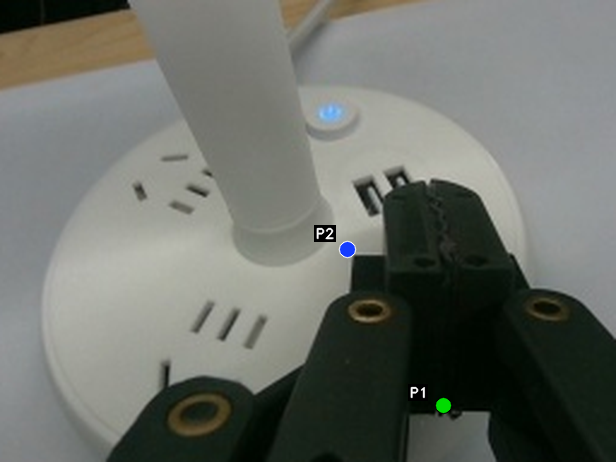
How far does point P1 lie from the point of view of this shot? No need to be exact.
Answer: 8 centimeters
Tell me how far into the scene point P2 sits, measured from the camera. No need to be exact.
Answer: 12 centimeters
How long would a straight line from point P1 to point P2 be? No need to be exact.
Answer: 5 centimeters
